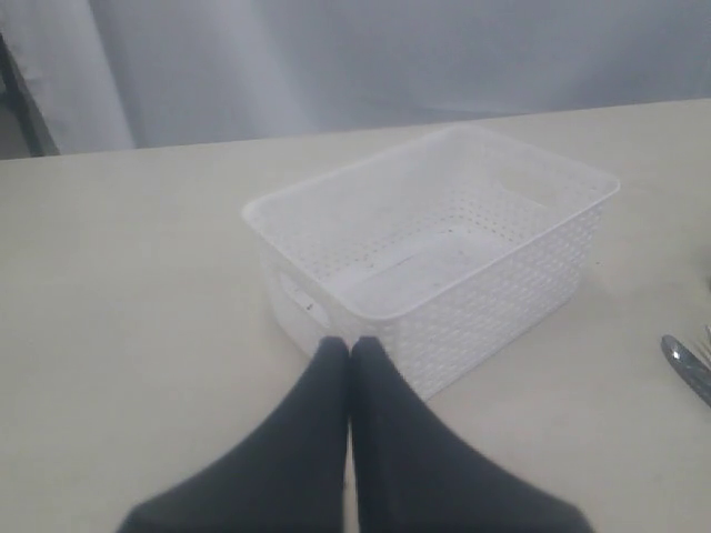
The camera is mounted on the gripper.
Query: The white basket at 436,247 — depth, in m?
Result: Looks like 0.446 m.
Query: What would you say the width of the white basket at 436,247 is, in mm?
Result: roughly 215 mm
